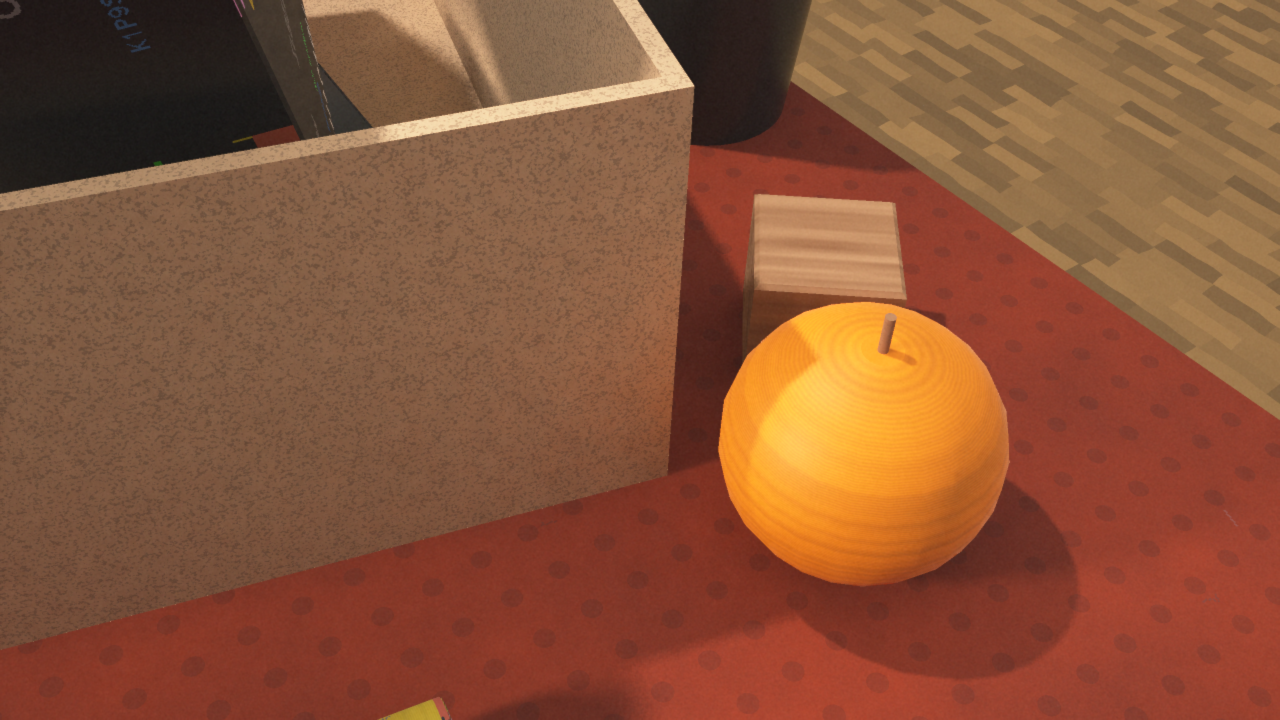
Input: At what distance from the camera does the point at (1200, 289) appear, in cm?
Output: ~155.2cm.
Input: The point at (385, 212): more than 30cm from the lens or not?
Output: No.
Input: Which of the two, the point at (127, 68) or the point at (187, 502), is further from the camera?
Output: The point at (187, 502).
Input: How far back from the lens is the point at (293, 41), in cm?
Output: ~27.7cm.
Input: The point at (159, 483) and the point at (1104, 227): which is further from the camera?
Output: The point at (1104, 227).
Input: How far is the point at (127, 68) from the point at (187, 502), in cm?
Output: ~10.4cm.
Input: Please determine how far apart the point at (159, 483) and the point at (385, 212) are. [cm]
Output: ~8.2cm.
